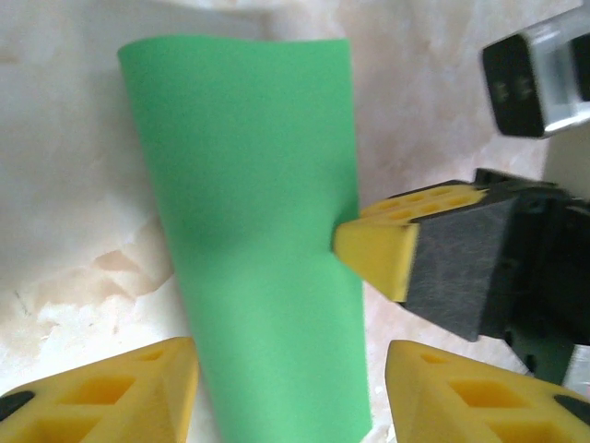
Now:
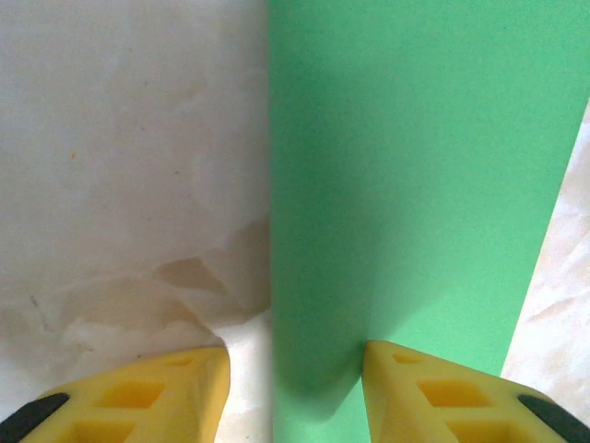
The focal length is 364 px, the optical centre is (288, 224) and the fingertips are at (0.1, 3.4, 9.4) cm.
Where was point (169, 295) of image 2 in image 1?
[104, 277]
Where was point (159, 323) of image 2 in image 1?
[100, 298]
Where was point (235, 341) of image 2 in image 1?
[153, 304]
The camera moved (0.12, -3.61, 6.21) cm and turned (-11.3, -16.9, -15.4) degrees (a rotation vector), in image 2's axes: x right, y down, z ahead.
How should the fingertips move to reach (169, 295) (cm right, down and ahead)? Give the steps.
Match in image 1: (104, 277)
Lens distortion: small
Corrected for the turn = (104, 277) rotated by (11.3, 16.9, 15.4) degrees = (226, 171)
Parallax in y = 171 − 295 = -124 px
Pixels from centre = 171 − 224 = -53 px
Depth = (focal length × move down − pixels from centre × move ahead) / parallax = (364 × (-3.61) − (-53) × 6.21) / (-124) = (-1314.04 − (-329.13)) / (-124) = -984.91 / (-124) = 7.9 cm
Right of the camera = (x − centre x) × depth / focal length = (169 − 288) × 7.9 / 364 = -2.6 cm
Down from the camera = (y − centre y) × depth / focal length = (295 − 224) × 7.9 / 364 = 1.5 cm
From the fingertips = (right, down, depth) − fingertips = (-2.6, 1.5, 7.9) − (0.1, 3.4, 9.4) = (-2.7, -1.9, -1.5) cm
Between the fingers? no
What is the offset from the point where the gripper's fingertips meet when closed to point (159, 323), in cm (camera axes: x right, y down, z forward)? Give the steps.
Match in image 1: (100, 298)
Lens distortion: small
Corrected for the turn = (100, 298) rotated by (11.3, 16.9, 15.4) degrees = (219, 189)
Parallax in y = 189 − 323 = -134 px
Pixels from centre = 189 − 224 = -35 px
Depth = (focal length × move down − pixels from centre × move ahead) / parallax = (364 × (-3.61) − (-35) × 6.21) / (-134) = (-1314.04 − (-217.35)) / (-134) = -1096.69 / (-134) = 8.2 cm
Right of the camera = (x − centre x) × depth / focal length = (159 − 288) × 8.2 / 364 = -2.9 cm
Down from the camera = (y − centre y) × depth / focal length = (323 − 224) × 8.2 / 364 = 2.2 cm
From the fingertips = (right, down, depth) − fingertips = (-2.9, 2.2, 8.2) − (0.1, 3.4, 9.4) = (-3.0, -1.2, -1.2) cm
Between the fingers? maybe
